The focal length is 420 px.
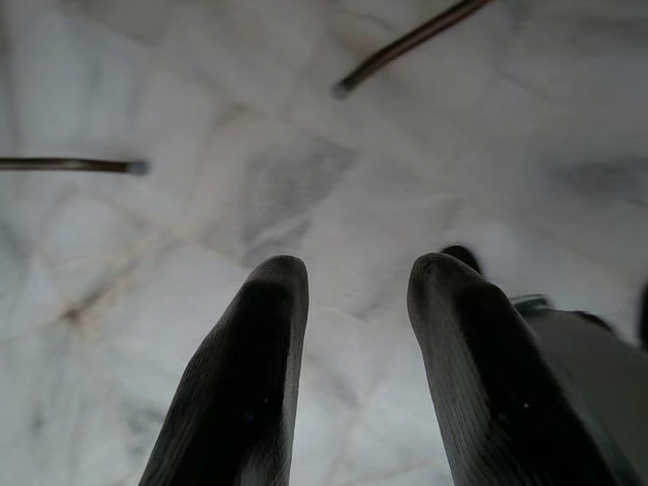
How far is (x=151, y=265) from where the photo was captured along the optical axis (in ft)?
2.535

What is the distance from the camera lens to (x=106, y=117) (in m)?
0.816

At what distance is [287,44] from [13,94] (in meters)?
0.574

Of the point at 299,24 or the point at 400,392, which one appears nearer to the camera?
the point at 400,392

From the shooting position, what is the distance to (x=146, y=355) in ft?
2.542

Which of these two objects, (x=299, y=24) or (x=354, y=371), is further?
(x=299, y=24)

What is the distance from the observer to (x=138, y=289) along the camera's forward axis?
0.777 metres

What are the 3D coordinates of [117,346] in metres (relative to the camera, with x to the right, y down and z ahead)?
(-0.388, 0.194, 0.785)

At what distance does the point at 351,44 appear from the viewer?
2.473ft

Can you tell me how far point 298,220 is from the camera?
700 mm

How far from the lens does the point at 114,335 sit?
2.579 ft

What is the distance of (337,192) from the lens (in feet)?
2.252

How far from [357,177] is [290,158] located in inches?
5.03

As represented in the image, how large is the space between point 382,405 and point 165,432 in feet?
2.161

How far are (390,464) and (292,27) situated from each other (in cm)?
78.8

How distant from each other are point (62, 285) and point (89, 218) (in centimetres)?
14.0

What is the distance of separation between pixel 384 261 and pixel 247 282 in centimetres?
59.8

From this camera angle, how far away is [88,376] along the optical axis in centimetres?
79.8

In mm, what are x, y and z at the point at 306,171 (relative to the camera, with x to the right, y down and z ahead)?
(-29, -120, 709)

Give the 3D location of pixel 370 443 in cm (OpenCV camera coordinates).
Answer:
(7.5, 32.0, 66.7)

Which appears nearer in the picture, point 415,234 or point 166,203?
point 415,234
